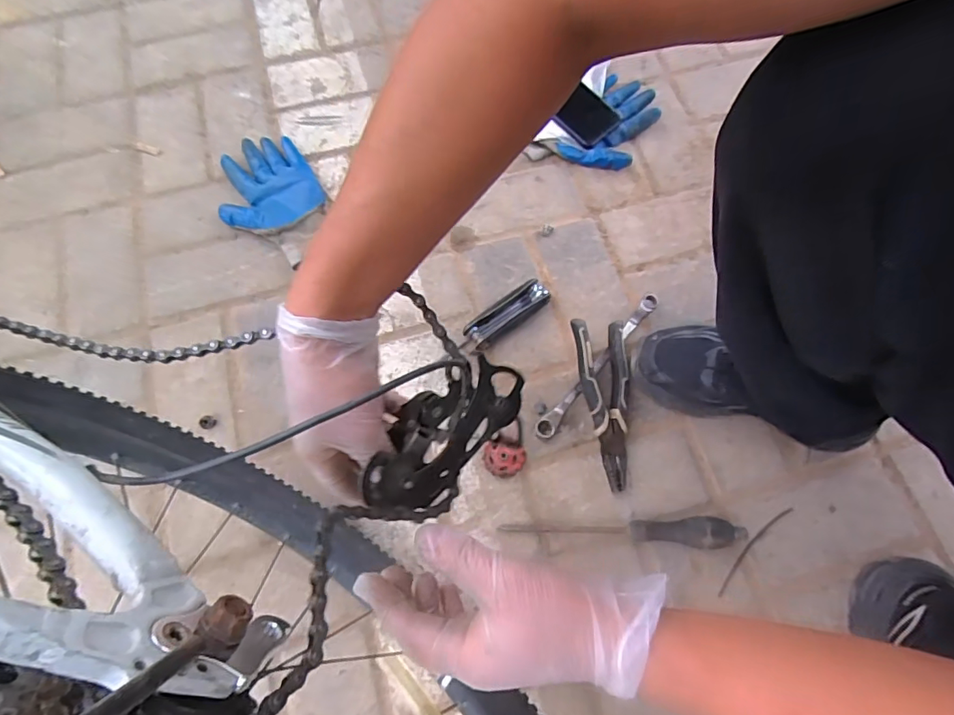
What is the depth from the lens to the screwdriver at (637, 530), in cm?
53.5
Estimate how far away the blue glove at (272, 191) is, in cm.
67.2
